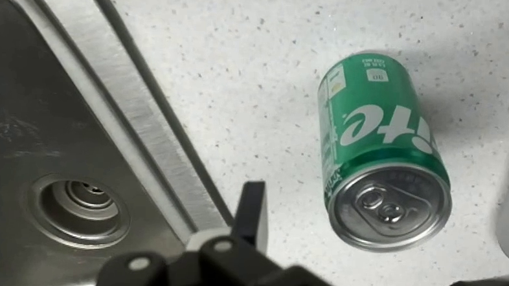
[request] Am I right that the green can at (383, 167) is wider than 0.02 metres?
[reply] yes
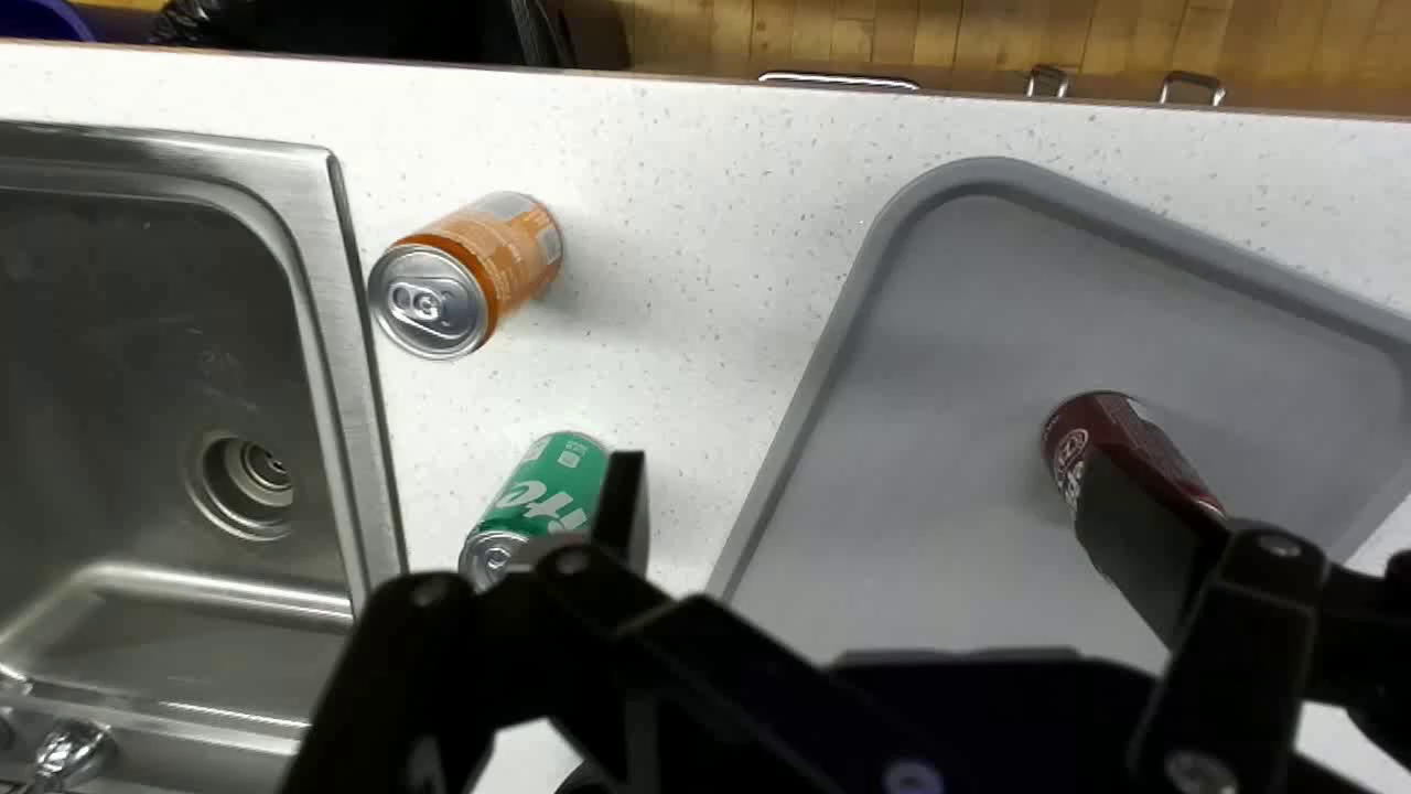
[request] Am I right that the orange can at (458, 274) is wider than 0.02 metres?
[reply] yes
